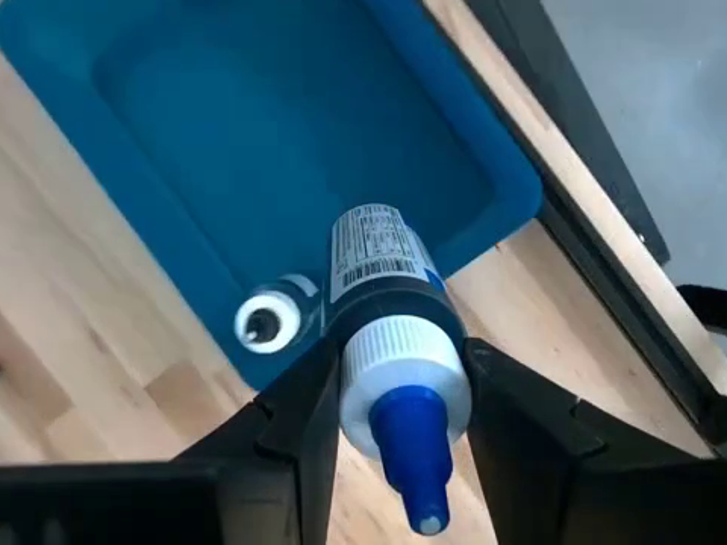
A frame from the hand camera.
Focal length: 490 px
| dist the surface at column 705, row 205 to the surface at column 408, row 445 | 133 cm |
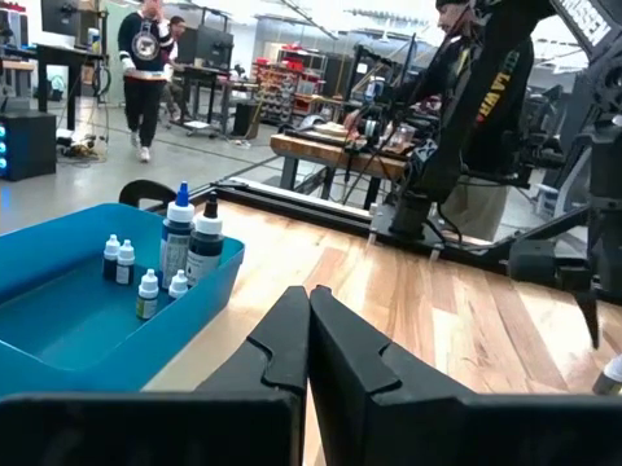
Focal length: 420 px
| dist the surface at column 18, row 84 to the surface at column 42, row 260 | 419 cm |
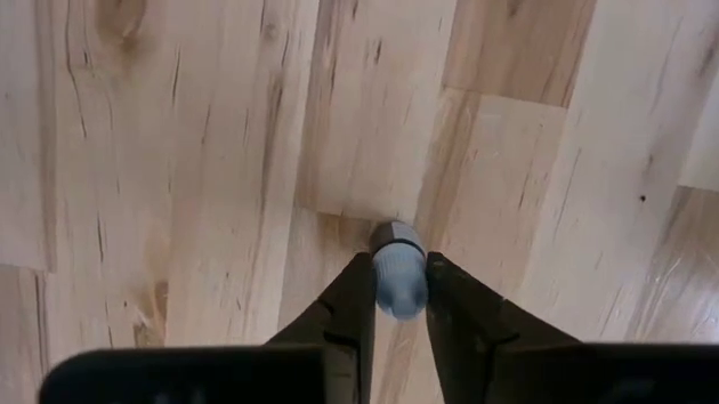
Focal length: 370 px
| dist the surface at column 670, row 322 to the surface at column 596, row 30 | 11 cm |
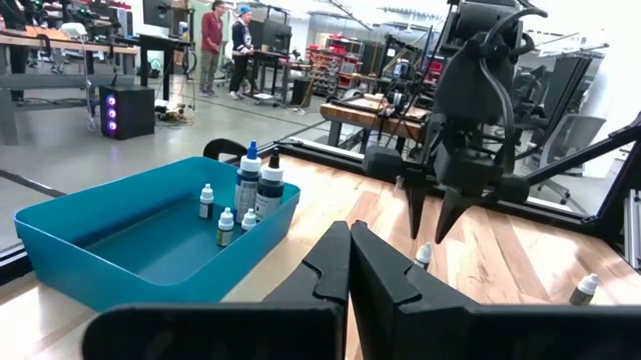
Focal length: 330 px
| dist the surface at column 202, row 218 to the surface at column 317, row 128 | 368 cm |
